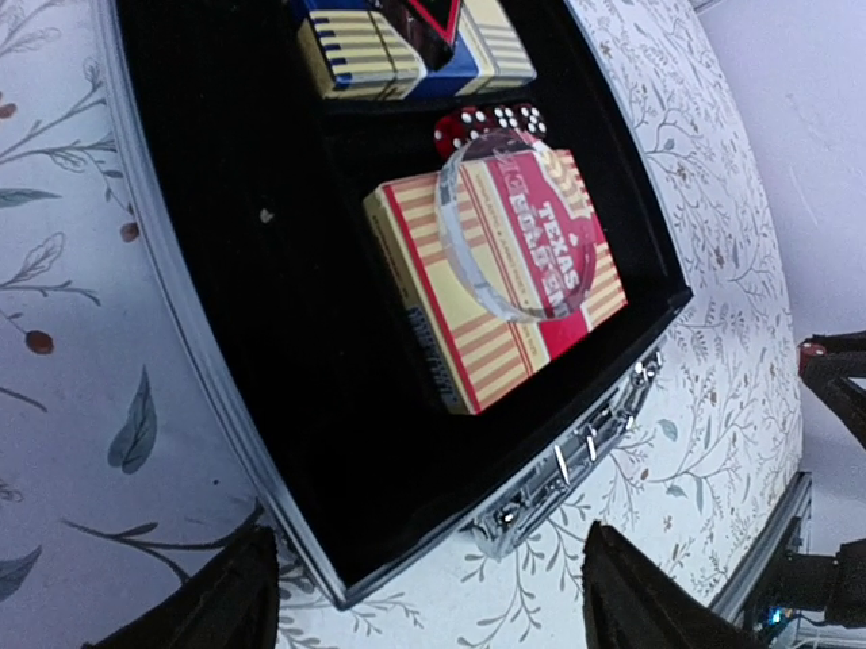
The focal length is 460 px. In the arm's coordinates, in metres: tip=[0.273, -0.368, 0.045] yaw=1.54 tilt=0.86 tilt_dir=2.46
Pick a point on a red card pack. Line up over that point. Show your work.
Red card pack: pixel (448, 350)
Going straight down, the gripper lands at: (419, 547)
Gap right in the image ~ 0.013 m
Gap up in the image ~ 0.047 m
Image right, in the arm's axes = (cos(yaw), sin(yaw)) = (cos(1.54), sin(1.54)) = (0.031, 1.000)
Image up, in the arm's axes = (-sin(yaw), cos(yaw)) = (-1.000, 0.031)
Move = gap right * image right + gap up * image up = 0.013 * (0.031, 1.000) + 0.047 * (-1.000, 0.031) = (-0.047, 0.014) m
New position = tip + move = (0.273, -0.368) + (-0.047, 0.014) = (0.226, -0.354) m
Distance to move = sqrt((-0.047)**2 + 0.014**2) = 0.049 m
Already lined up (within 0.02 m)? 0.049 >= 0.02, so no
